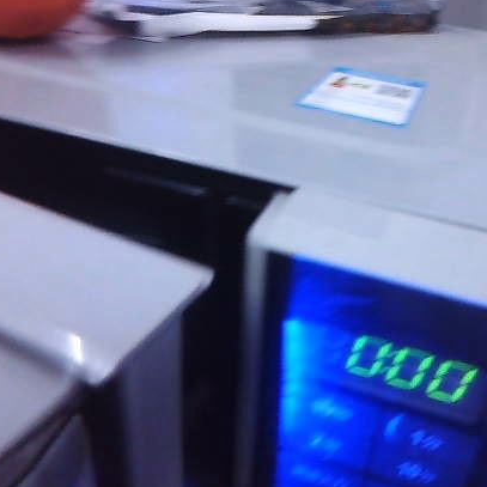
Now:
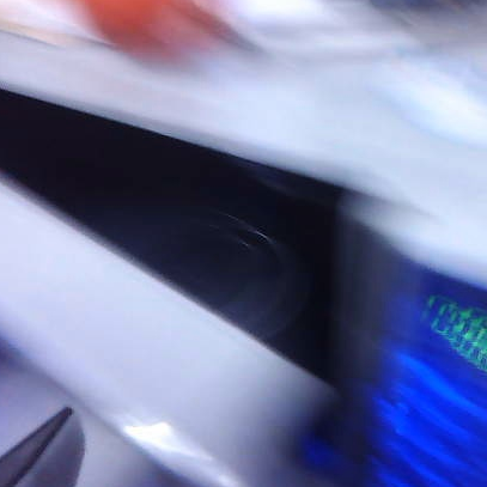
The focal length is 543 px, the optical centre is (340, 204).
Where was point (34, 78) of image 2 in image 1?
out of view
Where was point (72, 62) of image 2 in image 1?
out of view
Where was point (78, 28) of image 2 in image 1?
out of view
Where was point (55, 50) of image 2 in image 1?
out of view
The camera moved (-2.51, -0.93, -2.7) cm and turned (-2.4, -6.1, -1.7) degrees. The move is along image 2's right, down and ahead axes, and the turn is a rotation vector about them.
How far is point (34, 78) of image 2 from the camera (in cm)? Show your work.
Match in image 1: out of view, so can't triangulate
Estimated depth ≈ 24.8 cm
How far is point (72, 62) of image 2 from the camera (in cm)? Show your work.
Match in image 1: out of view, so can't triangulate
Estimated depth ≈ 26.5 cm
